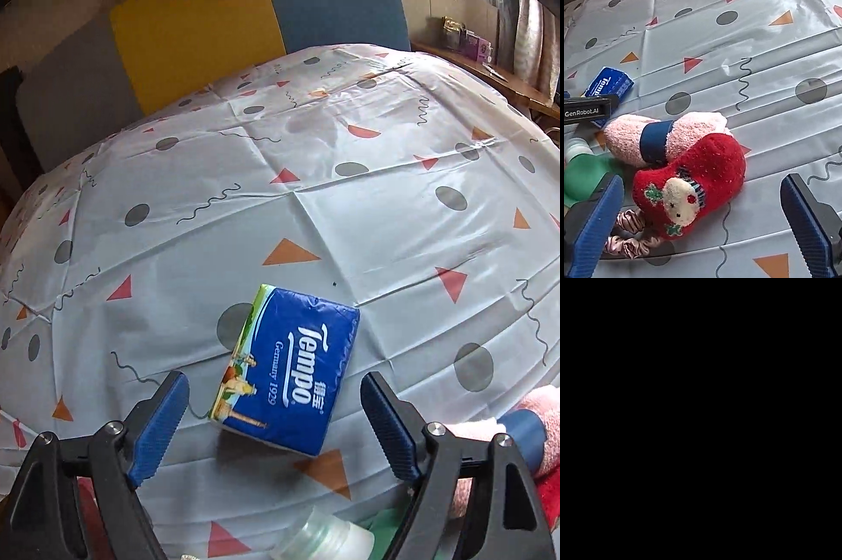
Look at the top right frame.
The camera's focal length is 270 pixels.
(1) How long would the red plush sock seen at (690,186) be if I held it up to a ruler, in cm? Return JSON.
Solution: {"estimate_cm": 8.6}
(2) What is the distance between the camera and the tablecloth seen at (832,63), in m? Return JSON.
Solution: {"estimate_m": 0.236}
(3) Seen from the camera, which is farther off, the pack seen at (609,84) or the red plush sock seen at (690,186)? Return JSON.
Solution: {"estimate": "pack"}
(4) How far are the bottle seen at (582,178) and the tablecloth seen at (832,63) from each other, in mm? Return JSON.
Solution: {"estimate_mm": 269}
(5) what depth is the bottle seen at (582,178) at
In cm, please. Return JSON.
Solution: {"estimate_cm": 23.4}
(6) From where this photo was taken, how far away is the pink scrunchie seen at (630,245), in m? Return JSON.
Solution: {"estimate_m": 0.190}
